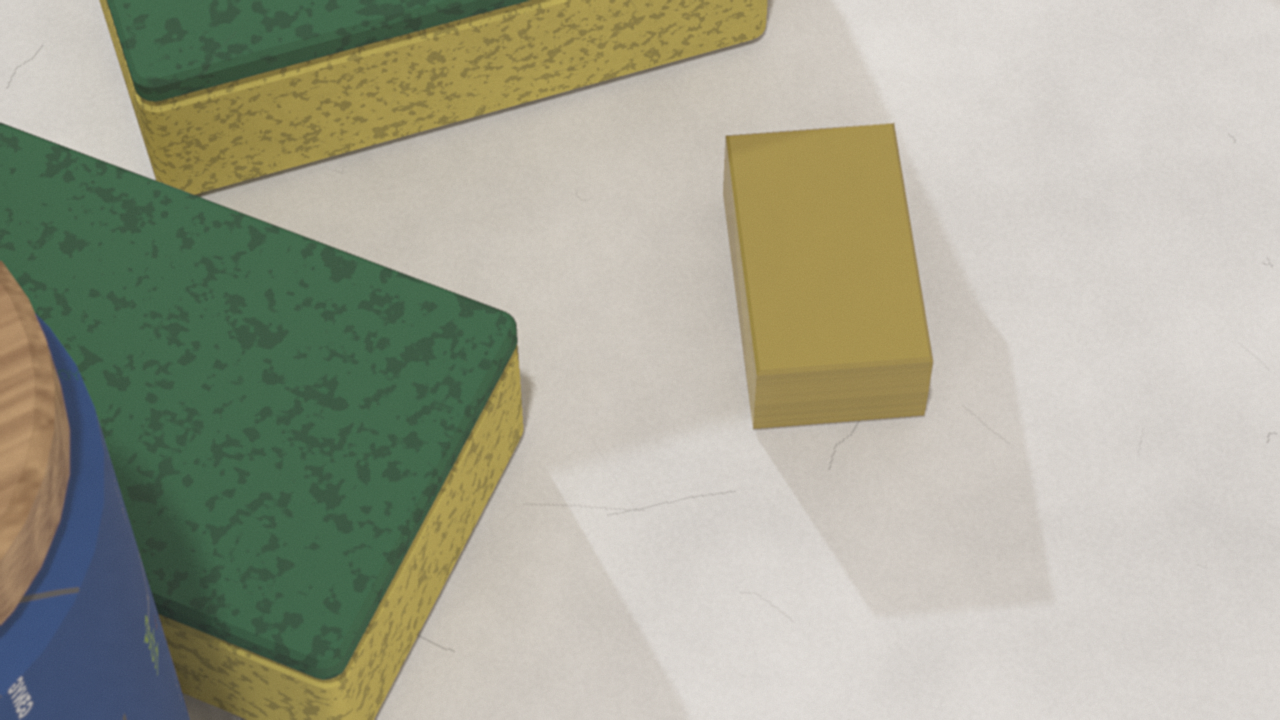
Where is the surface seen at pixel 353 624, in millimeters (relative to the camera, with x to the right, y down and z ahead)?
(-43, 40, 455)

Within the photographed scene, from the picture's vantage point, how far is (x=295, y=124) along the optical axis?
20.76 inches

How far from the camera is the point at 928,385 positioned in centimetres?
50.5

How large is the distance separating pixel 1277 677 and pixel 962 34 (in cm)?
13.6

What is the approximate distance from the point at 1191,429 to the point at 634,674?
104mm

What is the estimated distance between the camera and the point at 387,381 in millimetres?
476

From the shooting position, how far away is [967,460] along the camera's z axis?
0.510 metres

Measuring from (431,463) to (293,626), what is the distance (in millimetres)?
34

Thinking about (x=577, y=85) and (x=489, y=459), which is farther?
(x=577, y=85)

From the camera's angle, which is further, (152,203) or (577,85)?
(577,85)

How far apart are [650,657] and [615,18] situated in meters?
0.116

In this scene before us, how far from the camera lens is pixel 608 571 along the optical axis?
49.9 centimetres

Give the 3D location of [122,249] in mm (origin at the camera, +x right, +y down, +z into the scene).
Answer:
(-83, -18, 489)

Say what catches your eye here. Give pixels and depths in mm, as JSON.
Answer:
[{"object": "block", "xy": [826, 276], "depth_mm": 506}]

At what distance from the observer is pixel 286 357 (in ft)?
1.570

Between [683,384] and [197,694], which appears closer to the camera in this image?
[197,694]

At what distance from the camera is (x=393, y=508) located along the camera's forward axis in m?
0.465

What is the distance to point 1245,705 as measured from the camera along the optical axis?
1.598ft
